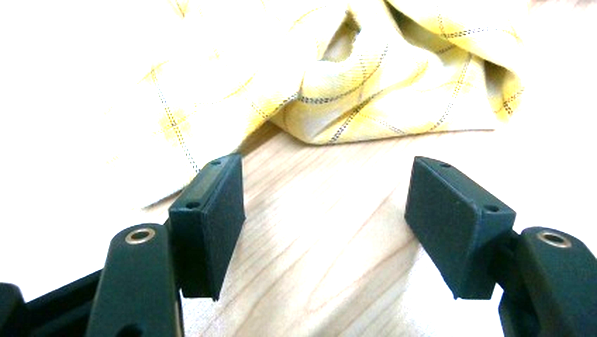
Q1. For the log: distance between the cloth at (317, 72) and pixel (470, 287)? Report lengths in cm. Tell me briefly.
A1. Approximately 7.1 centimeters.

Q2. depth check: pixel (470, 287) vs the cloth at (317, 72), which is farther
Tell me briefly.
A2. The cloth at (317, 72) sits farther back.

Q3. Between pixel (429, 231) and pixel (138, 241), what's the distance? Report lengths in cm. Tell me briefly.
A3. Around 7.2 centimeters, point to point.

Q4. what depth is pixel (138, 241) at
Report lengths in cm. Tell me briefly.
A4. The camera is 6.2 centimeters from pixel (138, 241).

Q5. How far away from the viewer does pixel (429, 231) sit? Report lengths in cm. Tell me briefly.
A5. Roughly 8.4 centimeters from the viewpoint.

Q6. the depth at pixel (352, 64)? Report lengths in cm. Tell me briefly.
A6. Its depth is about 9.5 centimeters.

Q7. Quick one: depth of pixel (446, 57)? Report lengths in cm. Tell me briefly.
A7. 12.7 centimeters.

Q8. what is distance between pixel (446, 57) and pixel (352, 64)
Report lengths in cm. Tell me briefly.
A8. approx 5.7 centimeters

